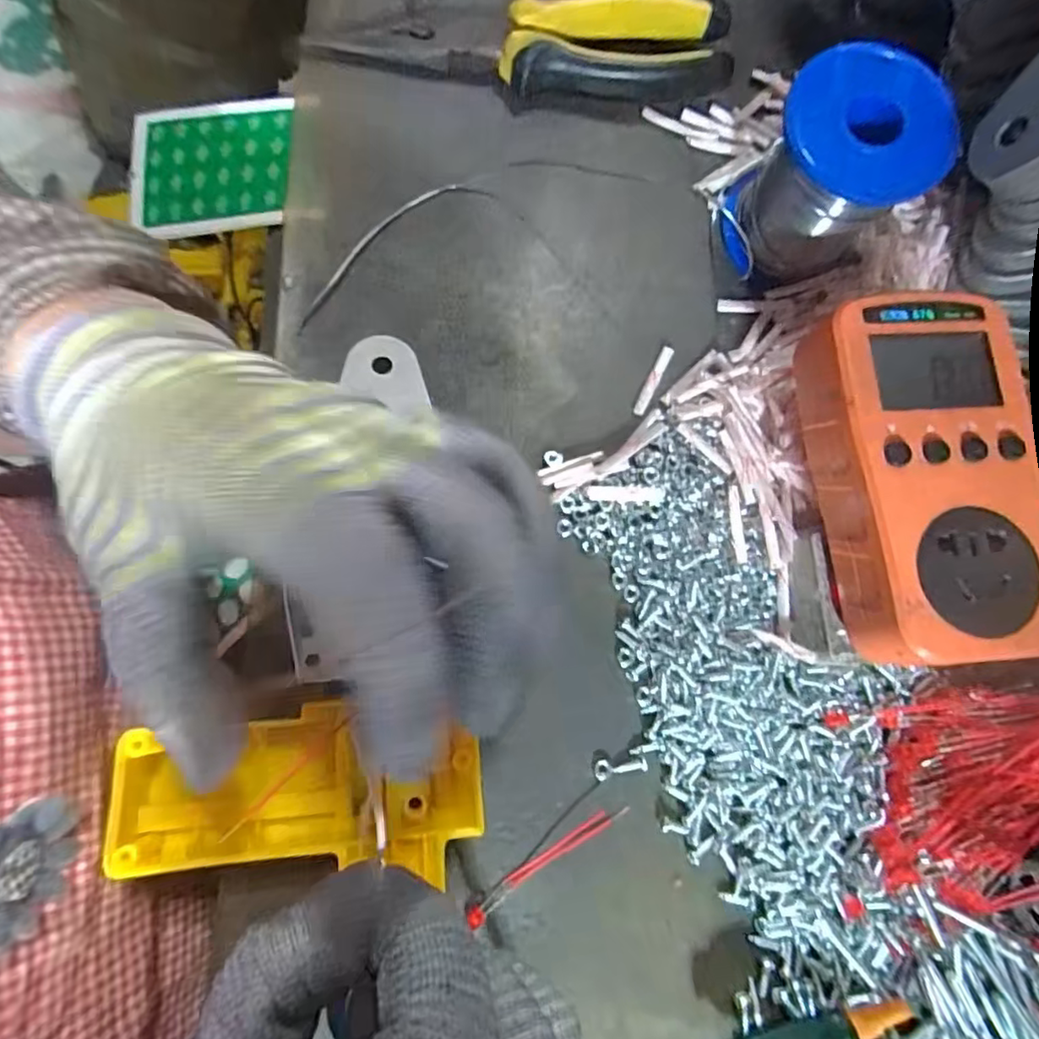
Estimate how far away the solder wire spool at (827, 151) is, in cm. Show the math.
Endpoints: (724, 251), (943, 79)
True size ≈ 11.1 cm
Apparent size = √((943 - 724)² + (251 - 79)²) = 278 px
Focal length ≈ 600 px
Depth = focal length × true size / apparent size = 600 × 11.1 / 278 = 24.0 cm
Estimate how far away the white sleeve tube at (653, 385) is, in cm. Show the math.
Endpoints: (670, 345), (636, 416)
True size ≈ 3.4 cm
Apparent size = √((670 - 636)² + (416 - 345)²) = 79 px
Depth = focal length × true size / apparent size = 600 × 3.4 / 79 = 25.8 cm
